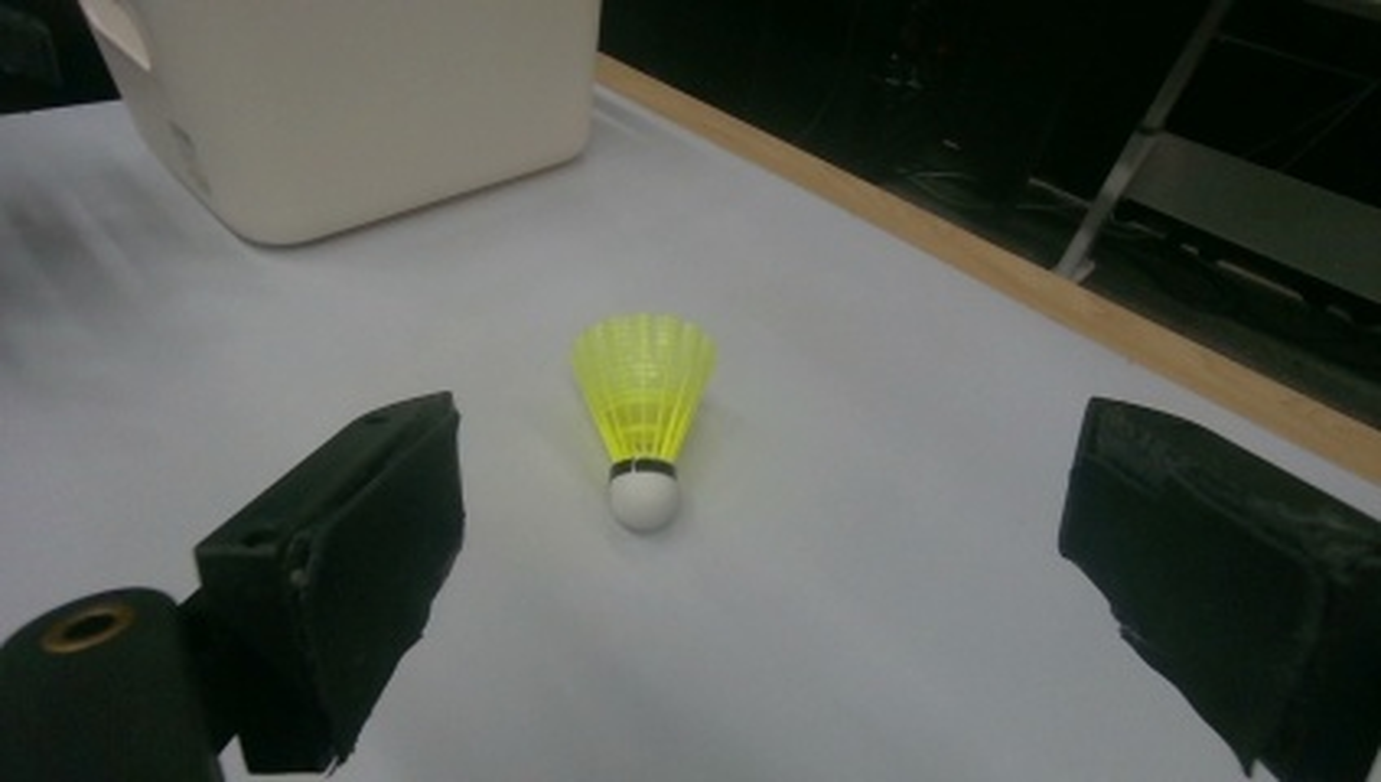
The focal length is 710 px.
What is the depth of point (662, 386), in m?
0.29
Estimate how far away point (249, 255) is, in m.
0.38
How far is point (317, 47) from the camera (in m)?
0.33
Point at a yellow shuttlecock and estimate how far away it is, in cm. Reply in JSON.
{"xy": [646, 353], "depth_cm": 28.9}
